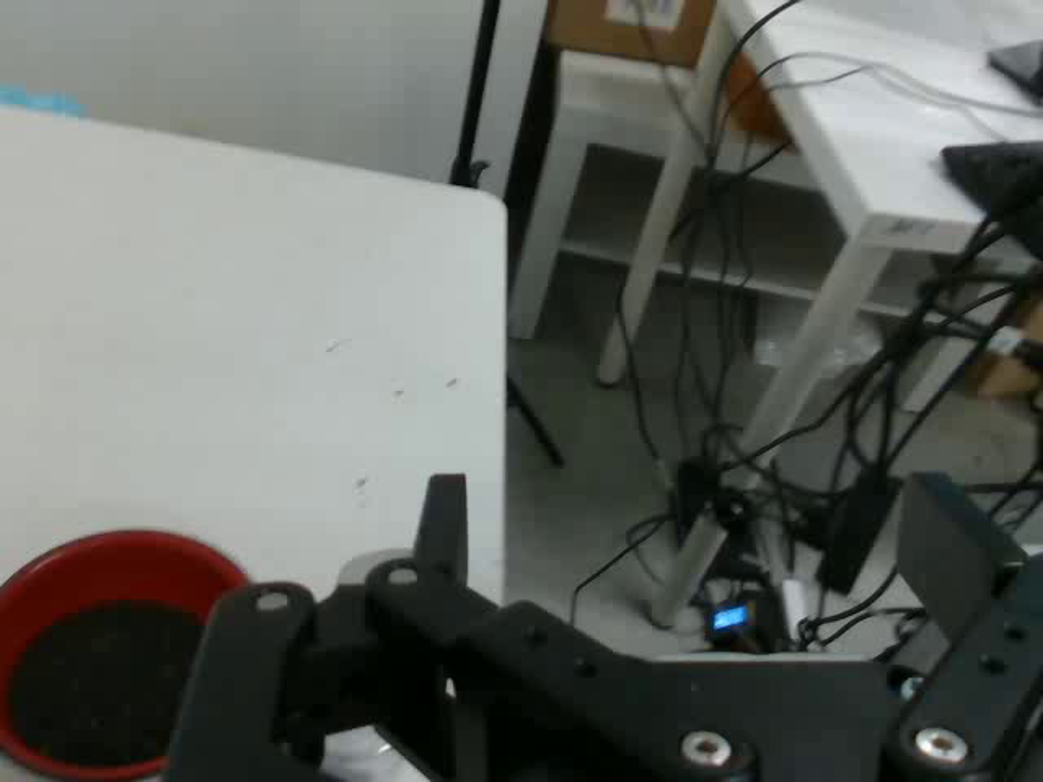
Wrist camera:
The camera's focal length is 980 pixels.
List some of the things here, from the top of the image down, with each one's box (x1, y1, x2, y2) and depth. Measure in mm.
black tripod: [450, 0, 564, 468]; 1155 mm
white desk: [600, 0, 1043, 448]; 847 mm
cardboard box: [727, 55, 792, 142]; 1359 mm
blue plastic object: [0, 85, 85, 117]; 1053 mm
white desk: [0, 109, 505, 600]; 791 mm
white shelf: [561, 148, 934, 316]; 1663 mm
clear plastic bag: [753, 297, 883, 380]; 1781 mm
black power adapter: [676, 458, 720, 543]; 1508 mm
red bowl: [0, 531, 248, 782]; 598 mm

